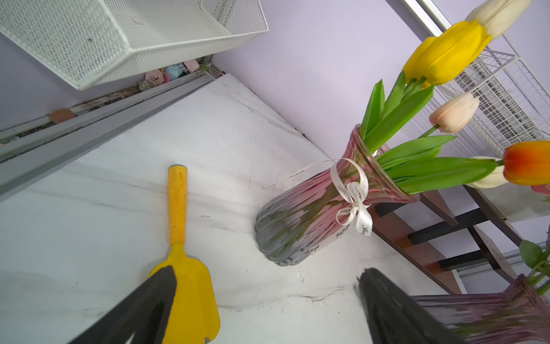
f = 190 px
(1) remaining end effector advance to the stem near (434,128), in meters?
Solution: 0.172 m
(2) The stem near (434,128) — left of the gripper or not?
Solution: nope
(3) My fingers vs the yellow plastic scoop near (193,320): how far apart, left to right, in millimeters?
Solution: left: 80 mm
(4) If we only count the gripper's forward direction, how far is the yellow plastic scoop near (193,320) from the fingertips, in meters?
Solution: 0.050 m
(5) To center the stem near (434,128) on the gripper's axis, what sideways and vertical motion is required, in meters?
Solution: right: 0.203 m; up: 0.023 m
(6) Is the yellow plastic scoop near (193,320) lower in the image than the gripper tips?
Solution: yep
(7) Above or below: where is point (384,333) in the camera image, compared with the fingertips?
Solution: below
